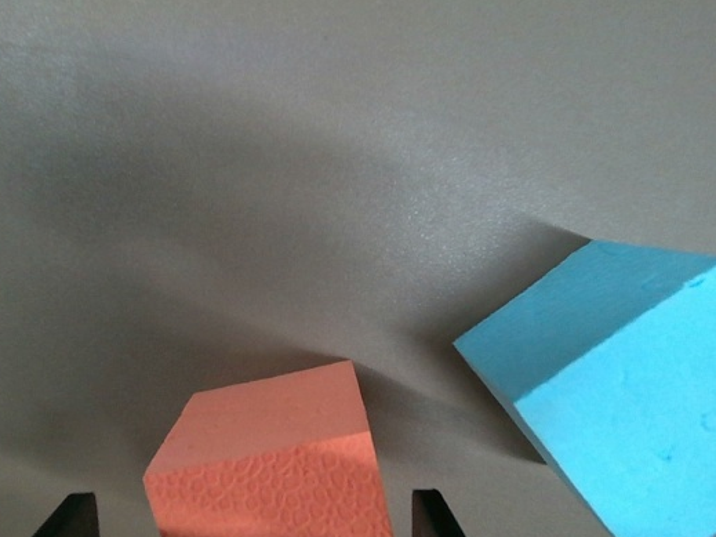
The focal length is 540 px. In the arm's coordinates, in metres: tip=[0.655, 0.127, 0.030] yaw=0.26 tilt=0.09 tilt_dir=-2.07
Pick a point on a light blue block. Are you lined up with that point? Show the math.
Light blue block: pixel (620, 396)
Going straight down, the gripper lands at: (256, 497)
Error right in the picture ~ 0.093 m
Error up in the picture ~ 0.042 m
Picture right, in the arm's axes = (cos(yaw), sin(yaw)) = (cos(0.26), sin(0.26)) = (0.966, 0.257)
Picture up, in the arm's axes = (-sin(yaw), cos(yaw)) = (-0.257, 0.966)
Move = error right * picture right + error up * picture up = 0.093 * (0.966, 0.257) + 0.042 * (-0.257, 0.966) = (0.079, 0.064) m
New position = tip + move = (0.655, 0.127) + (0.079, 0.064) = (0.734, 0.191) m
Distance to move = sqrt(0.079**2 + 0.064**2) = 0.102 m
Lined up (within 0.02 m)? 0.102 >= 0.02, so no
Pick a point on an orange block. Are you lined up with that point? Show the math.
Orange block: pixel (275, 503)
Going straight down, the gripper lands at: (256, 497)
Error right in the picture ~ 0.008 m
Error up in the picture ~ 0.014 m
Picture right, in the arm's axes = (cos(yaw), sin(yaw)) = (cos(0.26), sin(0.26)) = (0.966, 0.257)
Picture up, in the arm's axes = (-sin(yaw), cos(yaw)) = (-0.257, 0.966)
Move = error right * picture right + error up * picture up = 0.008 * (0.966, 0.257) + 0.014 * (-0.257, 0.966) = (0.004, 0.016) m
New position = tip + move = (0.655, 0.127) + (0.004, 0.016) = (0.659, 0.143) m
Distance to move = sqrt(0.004**2 + 0.016**2) = 0.016 m
Lined up (within 0.02 m)? 0.016 < 0.02, so yes
